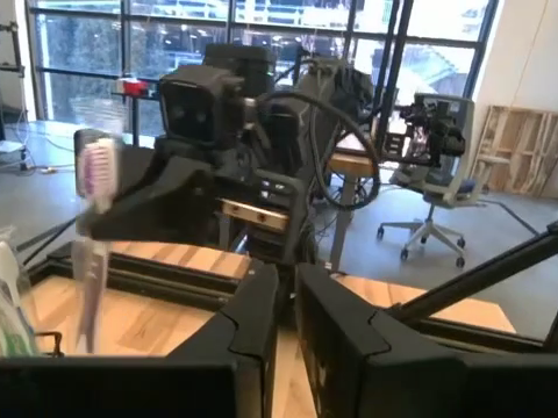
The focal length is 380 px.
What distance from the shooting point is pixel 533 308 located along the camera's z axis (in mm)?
2300

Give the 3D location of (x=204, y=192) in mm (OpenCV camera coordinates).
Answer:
(-50, -11, 245)

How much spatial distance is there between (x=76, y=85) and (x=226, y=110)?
5.352m

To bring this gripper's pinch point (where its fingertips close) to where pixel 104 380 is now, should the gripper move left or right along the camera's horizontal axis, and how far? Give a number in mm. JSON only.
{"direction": "left", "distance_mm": 19}

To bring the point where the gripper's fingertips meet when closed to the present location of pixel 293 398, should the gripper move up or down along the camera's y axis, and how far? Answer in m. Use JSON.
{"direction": "down", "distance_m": 0.189}

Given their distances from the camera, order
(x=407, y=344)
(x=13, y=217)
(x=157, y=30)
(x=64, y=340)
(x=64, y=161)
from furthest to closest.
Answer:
(x=157, y=30)
(x=64, y=161)
(x=13, y=217)
(x=64, y=340)
(x=407, y=344)

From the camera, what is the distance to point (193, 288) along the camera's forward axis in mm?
565

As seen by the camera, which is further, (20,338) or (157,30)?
(157,30)

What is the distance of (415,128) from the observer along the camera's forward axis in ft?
7.152

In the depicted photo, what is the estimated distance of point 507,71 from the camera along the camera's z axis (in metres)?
3.899

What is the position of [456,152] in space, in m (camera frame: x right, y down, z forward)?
(0.691, -0.221, 1.519)

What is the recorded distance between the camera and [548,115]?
3.953 meters

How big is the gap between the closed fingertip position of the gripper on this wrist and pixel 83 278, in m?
0.142

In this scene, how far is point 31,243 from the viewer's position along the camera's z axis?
89.30 inches

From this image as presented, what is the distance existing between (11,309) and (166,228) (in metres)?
0.142

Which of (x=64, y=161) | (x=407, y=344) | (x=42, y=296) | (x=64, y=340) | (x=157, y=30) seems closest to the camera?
(x=407, y=344)

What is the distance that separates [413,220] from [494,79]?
1.798 m

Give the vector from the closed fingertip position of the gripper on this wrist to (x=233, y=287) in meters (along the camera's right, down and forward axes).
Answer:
(-0.074, 0.101, 0.468)

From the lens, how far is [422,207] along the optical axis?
3780 millimetres

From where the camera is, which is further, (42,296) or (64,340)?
(42,296)

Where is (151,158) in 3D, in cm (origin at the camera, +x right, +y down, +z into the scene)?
(-8.7, -3.5, 25.2)

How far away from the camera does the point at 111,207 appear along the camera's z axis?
201mm

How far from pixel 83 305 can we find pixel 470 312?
1.921 feet

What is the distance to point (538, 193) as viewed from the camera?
417.6 centimetres

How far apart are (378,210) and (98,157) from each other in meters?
3.561

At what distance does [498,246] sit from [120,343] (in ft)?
10.724

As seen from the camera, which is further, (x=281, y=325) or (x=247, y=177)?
(x=281, y=325)
